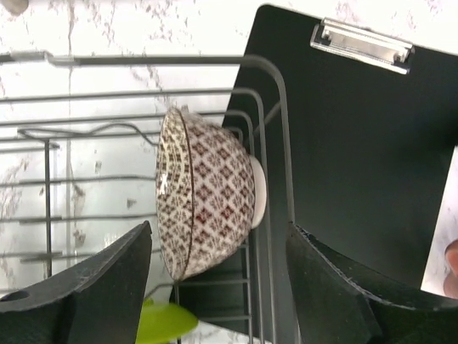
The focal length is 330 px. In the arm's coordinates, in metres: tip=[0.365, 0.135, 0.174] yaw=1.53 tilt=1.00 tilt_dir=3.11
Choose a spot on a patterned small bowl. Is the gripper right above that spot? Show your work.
Patterned small bowl: pixel (211, 185)
Spot straight below the gripper: (219, 232)
Gap right in the picture ~ -0.004 m
Gap up in the picture ~ 0.026 m
Picture right, in the arm's axes = (cos(yaw), sin(yaw)) = (cos(1.53), sin(1.53)) = (0.041, 0.999)
Picture up, in the arm's axes = (-sin(yaw), cos(yaw)) = (-0.999, 0.041)
Move = gap right * picture right + gap up * picture up = -0.004 * (0.041, 0.999) + 0.026 * (-0.999, 0.041) = (-0.026, -0.003) m
New position = tip + move = (0.365, 0.135) + (-0.026, -0.003) = (0.339, 0.132) m
Distance to move = sqrt((-0.026)**2 + (-0.003)**2) = 0.026 m
Lined up (within 0.02 m)? 0.026 >= 0.02, so no
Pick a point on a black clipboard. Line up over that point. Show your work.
Black clipboard: pixel (375, 117)
Spot straight below the gripper: (219, 232)
Gap right in the picture ~ 0.148 m
Gap up in the picture ~ 0.106 m
Picture right, in the arm's axes = (cos(yaw), sin(yaw)) = (cos(1.53), sin(1.53)) = (0.041, 0.999)
Picture up, in the arm's axes = (-sin(yaw), cos(yaw)) = (-0.999, 0.041)
Move = gap right * picture right + gap up * picture up = 0.148 * (0.041, 0.999) + 0.106 * (-0.999, 0.041) = (-0.100, 0.152) m
New position = tip + move = (0.365, 0.135) + (-0.100, 0.152) = (0.265, 0.287) m
Distance to move = sqrt((-0.100)**2 + 0.152**2) = 0.182 m
Already lined up (within 0.02 m)? 0.182 >= 0.02, so no
